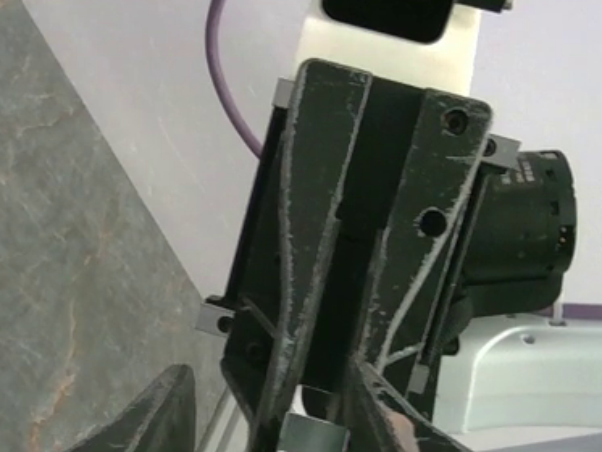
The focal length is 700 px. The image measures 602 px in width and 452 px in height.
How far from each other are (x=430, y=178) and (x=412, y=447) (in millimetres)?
120

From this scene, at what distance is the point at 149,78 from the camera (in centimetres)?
66.4

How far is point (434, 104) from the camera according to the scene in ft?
0.697

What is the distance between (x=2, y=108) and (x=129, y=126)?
0.170 meters

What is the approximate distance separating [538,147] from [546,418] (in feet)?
1.153

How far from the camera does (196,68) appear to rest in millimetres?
656

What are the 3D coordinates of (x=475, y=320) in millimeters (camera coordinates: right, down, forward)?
(81, 44, 326)

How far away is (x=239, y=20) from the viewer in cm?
63.9

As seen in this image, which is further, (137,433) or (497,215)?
(497,215)

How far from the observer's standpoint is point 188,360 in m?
0.589

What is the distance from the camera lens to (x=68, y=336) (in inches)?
17.96

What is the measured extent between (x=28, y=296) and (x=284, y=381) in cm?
32.9

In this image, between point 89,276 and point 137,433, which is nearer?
point 137,433

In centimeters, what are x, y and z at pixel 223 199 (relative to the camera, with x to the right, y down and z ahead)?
(-7.7, -2.5, 68.8)

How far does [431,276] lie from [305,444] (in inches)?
3.08

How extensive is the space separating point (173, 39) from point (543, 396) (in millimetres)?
467

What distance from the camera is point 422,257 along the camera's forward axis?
7.51 inches

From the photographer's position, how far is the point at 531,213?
0.294 metres

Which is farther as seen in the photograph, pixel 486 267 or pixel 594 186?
pixel 594 186

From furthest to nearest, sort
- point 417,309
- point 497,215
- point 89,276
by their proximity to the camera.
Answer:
point 89,276
point 497,215
point 417,309

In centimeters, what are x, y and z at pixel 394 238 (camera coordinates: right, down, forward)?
(2.5, 0.4, 19.2)

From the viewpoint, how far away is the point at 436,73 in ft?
0.771

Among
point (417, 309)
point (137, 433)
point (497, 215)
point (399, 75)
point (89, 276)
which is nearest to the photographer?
point (137, 433)
